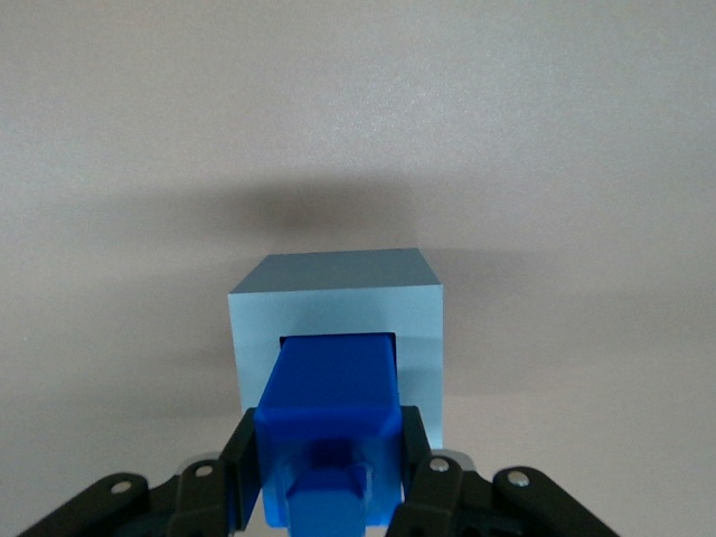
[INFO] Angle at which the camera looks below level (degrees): 76 deg
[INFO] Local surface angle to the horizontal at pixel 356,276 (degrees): 90 deg
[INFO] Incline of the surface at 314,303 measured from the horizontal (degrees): 4 deg
